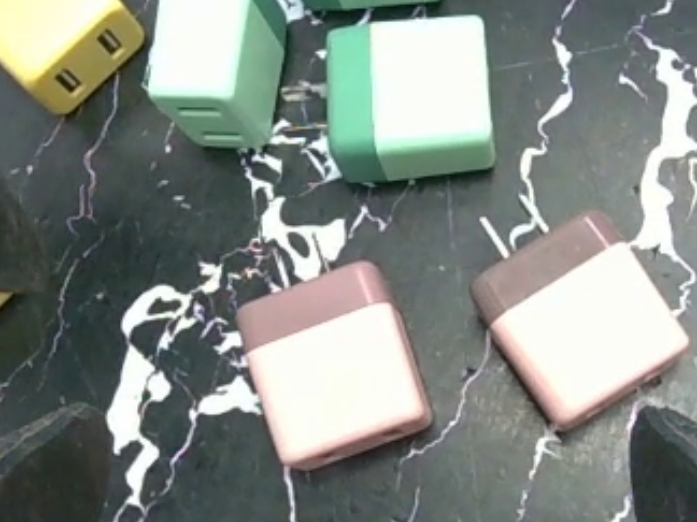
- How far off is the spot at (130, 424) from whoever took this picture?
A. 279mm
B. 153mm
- A.
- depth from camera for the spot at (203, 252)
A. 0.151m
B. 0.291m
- B.
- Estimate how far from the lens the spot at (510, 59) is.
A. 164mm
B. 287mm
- B.
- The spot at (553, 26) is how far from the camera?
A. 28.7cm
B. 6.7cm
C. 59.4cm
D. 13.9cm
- A.
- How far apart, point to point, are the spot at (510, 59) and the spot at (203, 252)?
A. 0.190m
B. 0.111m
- B.
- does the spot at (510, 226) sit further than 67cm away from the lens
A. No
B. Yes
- A.
